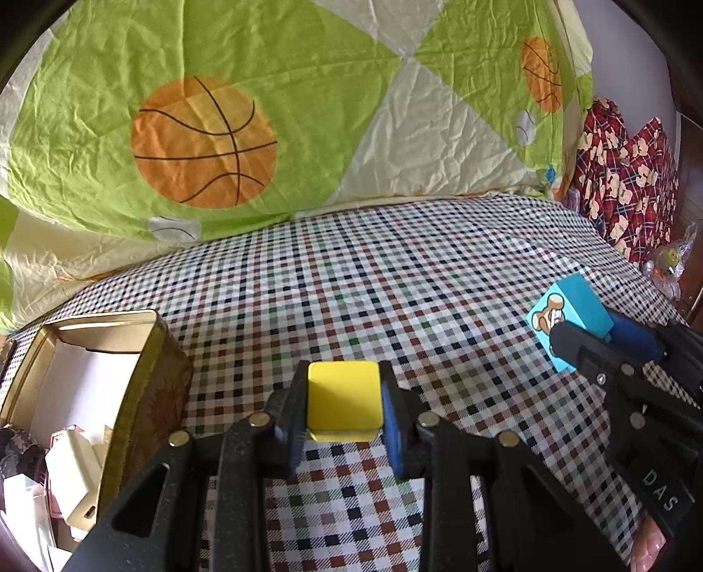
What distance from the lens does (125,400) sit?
9.5 cm

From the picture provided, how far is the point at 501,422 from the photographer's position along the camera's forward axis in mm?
129

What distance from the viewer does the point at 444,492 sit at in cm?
4.8

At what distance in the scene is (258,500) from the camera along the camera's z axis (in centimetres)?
4.7

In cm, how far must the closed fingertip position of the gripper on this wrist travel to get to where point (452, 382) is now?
7.6

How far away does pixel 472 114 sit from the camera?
27.7 centimetres

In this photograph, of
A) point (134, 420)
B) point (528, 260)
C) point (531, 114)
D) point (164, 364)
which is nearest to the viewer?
point (134, 420)

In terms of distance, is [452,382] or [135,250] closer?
[452,382]

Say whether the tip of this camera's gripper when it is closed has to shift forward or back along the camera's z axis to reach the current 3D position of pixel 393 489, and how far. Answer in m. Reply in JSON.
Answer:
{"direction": "back", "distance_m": 0.021}

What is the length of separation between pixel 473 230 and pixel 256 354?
0.914ft

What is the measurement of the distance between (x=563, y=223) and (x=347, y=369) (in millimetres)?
440

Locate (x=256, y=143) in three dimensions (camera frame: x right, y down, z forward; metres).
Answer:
(-0.090, -0.162, 0.233)

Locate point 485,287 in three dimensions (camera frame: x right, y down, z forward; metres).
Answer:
(0.130, -0.013, 0.222)

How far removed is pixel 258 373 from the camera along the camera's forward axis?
0.169m

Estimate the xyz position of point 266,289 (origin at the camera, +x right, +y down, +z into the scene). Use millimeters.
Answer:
(-69, -10, 235)

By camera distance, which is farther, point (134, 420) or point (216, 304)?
point (216, 304)

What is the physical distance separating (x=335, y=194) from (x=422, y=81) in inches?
7.45

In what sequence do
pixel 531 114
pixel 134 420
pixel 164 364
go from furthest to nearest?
1. pixel 531 114
2. pixel 164 364
3. pixel 134 420

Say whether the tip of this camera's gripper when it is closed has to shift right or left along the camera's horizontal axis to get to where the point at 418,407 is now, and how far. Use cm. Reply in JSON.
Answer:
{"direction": "right", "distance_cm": 2.6}

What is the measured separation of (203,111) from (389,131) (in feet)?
0.688

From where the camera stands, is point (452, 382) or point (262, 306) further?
point (262, 306)

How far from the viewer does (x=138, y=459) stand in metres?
0.089

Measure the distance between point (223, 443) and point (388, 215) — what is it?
32.0 cm

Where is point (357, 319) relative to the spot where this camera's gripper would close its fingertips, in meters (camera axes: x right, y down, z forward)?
(0.011, -0.021, 0.072)

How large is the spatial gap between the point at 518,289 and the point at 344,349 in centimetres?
17.4

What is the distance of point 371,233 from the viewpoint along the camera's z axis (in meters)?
0.296

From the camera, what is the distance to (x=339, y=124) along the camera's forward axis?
0.250m
